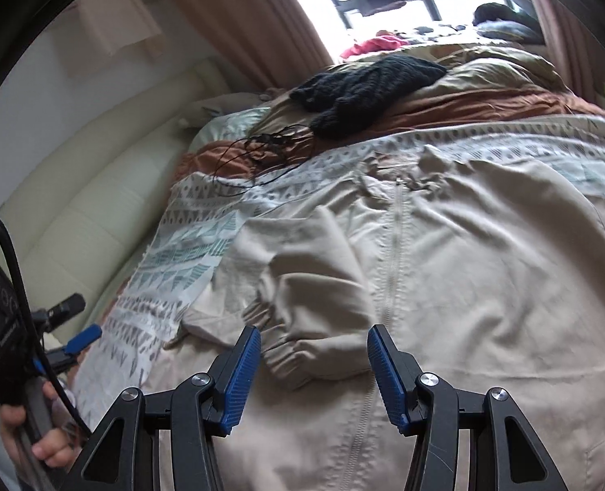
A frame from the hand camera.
Q1. Estimate how far the jacket at (492, 272) lies from point (299, 64) in the physical scene.
[A] 559 mm
[B] 1418 mm
[C] 351 mm
[D] 890 mm
A1. [B] 1418 mm

Q2. Tell me which of the jacket at (492, 272) and point (289, 74) is more distant from the lens.
[A] point (289, 74)
[B] the jacket at (492, 272)
A2. [A] point (289, 74)

Q3. Find the distance between point (345, 158) and the camera.
[A] 172 mm
[B] 306 mm
[C] 546 mm
[D] 96 mm
A3. [C] 546 mm

Q4. Please determine how far apart point (289, 74) and point (472, 226) are.
[A] 1391 mm
[B] 883 mm
[C] 3451 mm
[D] 2191 mm
A4. [A] 1391 mm

Q5. What's the depth to point (167, 321)?
[A] 401 mm
[B] 839 mm
A5. [A] 401 mm

Q6. depth of point (299, 64)
[A] 767 mm
[B] 1135 mm
A6. [B] 1135 mm

Q7. Can you tell how far point (111, 288) is from the camera?
[A] 1230 mm
[B] 752 mm
A7. [B] 752 mm

Q8. Does point (472, 226) fall at a range of less than 100 mm from the camera?
[A] Yes
[B] No
A8. [B] No

